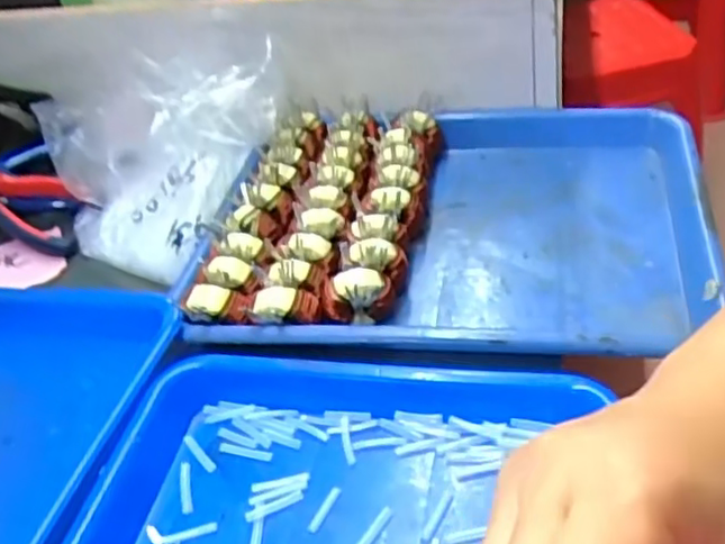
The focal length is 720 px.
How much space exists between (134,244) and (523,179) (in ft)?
0.924

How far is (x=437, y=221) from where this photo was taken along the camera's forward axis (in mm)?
504

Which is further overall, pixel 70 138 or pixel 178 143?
pixel 70 138

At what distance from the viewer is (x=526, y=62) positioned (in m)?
0.519

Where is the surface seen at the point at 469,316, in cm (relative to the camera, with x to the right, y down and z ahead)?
(6.5, 2.7, 43.2)

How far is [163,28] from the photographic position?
55.9 centimetres

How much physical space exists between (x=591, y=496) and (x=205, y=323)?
0.957 feet

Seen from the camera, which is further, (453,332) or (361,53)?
(361,53)

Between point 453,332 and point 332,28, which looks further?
point 332,28

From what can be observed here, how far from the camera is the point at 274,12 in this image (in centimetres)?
54.2

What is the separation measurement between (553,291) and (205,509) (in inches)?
9.22

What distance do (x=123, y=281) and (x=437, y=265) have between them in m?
0.233

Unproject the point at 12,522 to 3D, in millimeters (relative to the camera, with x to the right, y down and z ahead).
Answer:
(-177, 127, 377)

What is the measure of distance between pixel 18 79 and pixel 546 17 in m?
0.439

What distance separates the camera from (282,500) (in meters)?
0.358

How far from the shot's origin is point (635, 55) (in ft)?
3.730

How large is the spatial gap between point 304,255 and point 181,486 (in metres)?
0.150

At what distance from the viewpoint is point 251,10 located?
546mm

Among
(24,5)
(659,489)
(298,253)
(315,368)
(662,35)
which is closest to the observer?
(659,489)

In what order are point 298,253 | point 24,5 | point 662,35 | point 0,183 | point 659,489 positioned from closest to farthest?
point 659,489, point 298,253, point 0,183, point 24,5, point 662,35

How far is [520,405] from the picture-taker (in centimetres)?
36.3

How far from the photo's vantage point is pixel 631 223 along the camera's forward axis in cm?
47.7

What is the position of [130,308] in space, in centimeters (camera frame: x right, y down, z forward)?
(-14.1, 2.2, 45.0)
